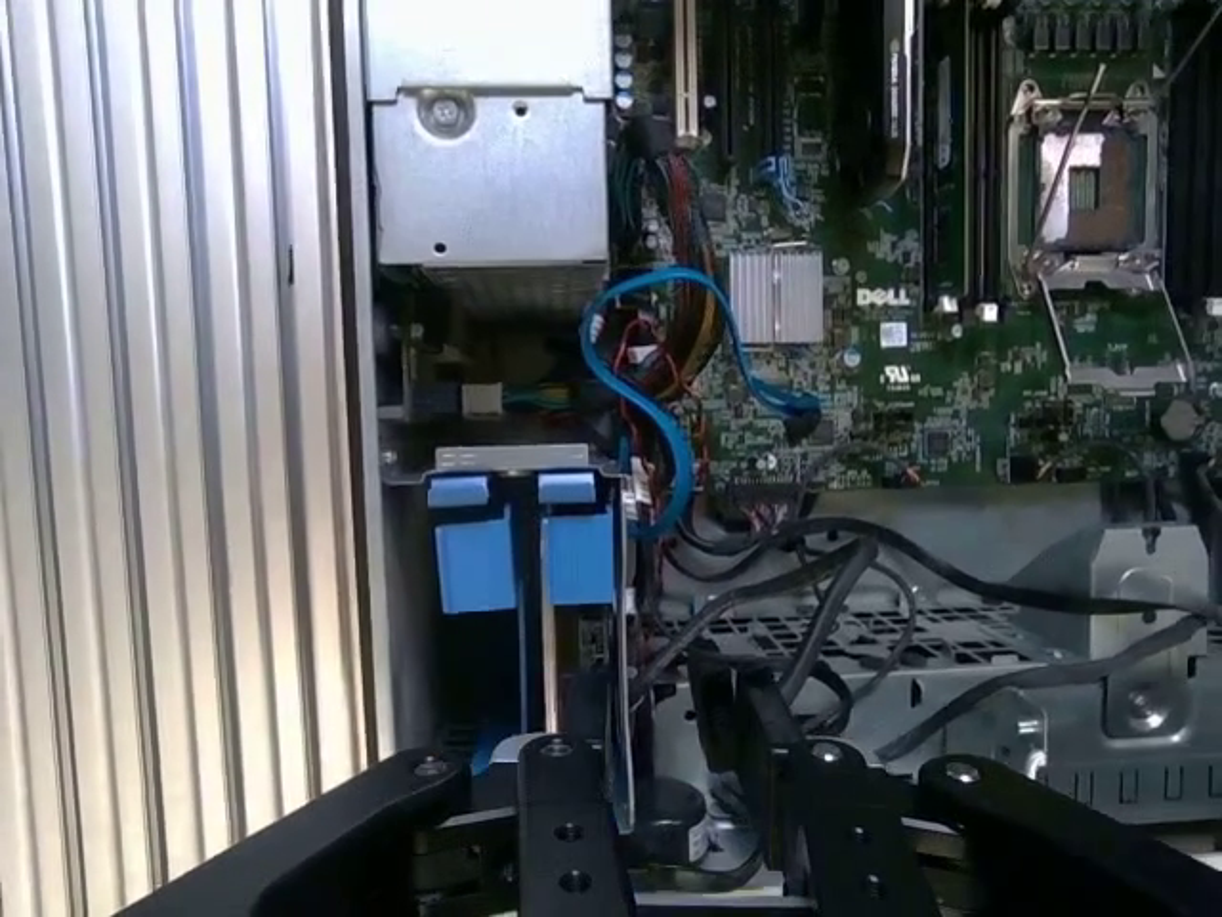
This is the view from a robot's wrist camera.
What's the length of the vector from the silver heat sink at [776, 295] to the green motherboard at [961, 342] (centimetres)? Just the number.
9.7

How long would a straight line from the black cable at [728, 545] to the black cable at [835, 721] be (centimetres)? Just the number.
9.9

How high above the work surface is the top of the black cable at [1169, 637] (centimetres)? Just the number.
15.4

